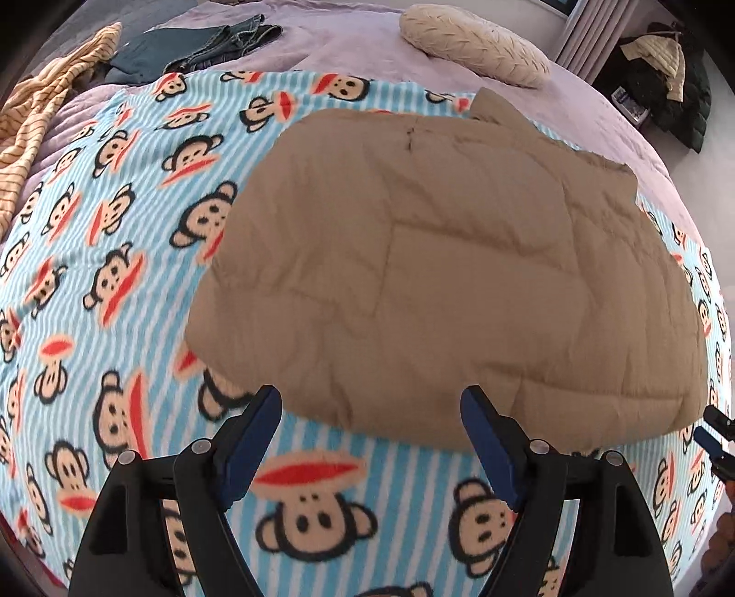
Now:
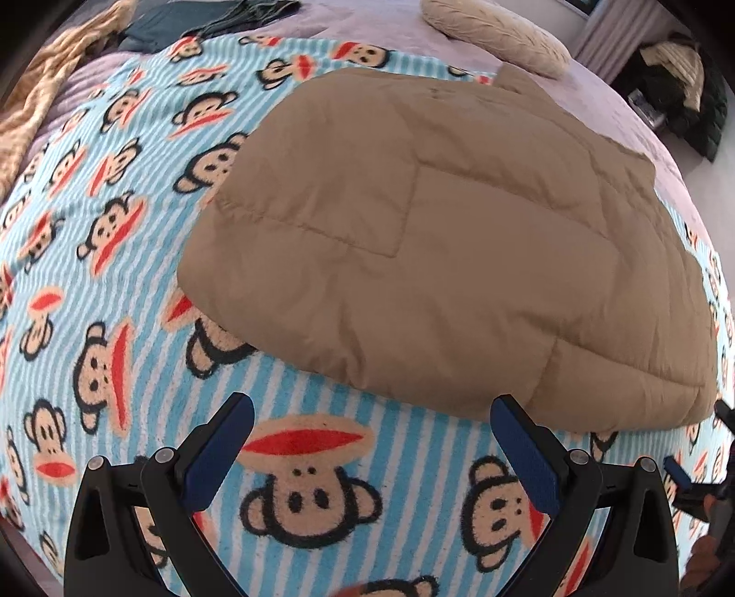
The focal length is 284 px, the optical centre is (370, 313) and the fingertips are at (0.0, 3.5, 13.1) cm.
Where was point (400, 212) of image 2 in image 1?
[378, 274]
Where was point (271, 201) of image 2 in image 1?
[263, 268]
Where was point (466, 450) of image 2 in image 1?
[450, 474]
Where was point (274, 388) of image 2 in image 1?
[278, 430]
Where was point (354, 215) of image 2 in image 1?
[337, 279]
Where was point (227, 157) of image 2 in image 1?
[217, 208]
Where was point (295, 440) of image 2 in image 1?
[299, 472]
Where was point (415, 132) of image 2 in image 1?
[391, 191]
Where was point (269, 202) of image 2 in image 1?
[261, 269]
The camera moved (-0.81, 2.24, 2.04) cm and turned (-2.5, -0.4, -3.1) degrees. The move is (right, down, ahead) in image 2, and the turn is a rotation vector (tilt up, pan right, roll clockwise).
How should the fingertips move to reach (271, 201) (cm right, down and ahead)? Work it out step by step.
In image 1: (263, 268)
Lens distortion: too large to triangulate
Depth ≈ 14.1 cm
Right of the camera ≈ -5.4 cm
Down from the camera ≈ -6.2 cm
Offset = (right, down, depth) - fingertips = (-5.4, -6.2, 14.1) - (0.0, 3.5, 13.1) = (-5.4, -9.7, 1.0) cm
Is that point where the fingertips would close? no
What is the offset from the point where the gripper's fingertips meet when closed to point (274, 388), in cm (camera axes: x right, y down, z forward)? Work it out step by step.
In image 1: (278, 430)
Lens distortion: too large to triangulate
Depth ≈ 14.8 cm
Right of the camera ≈ -5.3 cm
Down from the camera ≈ 4.2 cm
Offset = (right, down, depth) - fingertips = (-5.3, 4.2, 14.8) - (0.0, 3.5, 13.1) = (-5.3, 0.7, 1.7) cm
Is that point where the fingertips would close? no
